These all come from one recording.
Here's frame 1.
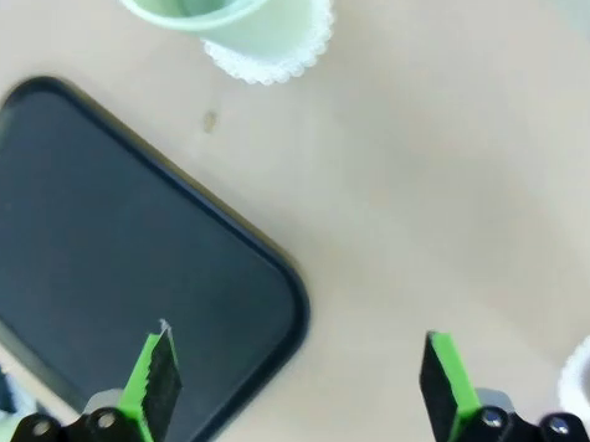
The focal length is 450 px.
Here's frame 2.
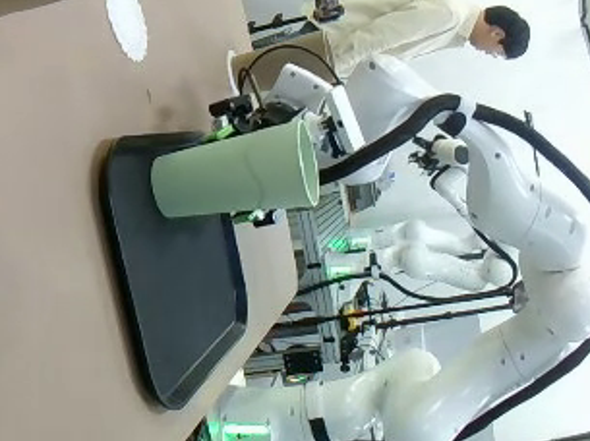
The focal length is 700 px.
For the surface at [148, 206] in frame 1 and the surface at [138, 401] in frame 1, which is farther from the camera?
surface at [148, 206] in frame 1
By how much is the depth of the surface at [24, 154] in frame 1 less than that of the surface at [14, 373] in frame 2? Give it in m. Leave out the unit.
0.072
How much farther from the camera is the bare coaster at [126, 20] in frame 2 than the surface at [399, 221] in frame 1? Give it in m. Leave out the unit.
0.381
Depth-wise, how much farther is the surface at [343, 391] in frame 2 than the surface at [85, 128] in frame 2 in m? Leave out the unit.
0.566
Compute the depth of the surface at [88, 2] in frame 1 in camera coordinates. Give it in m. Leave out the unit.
0.324
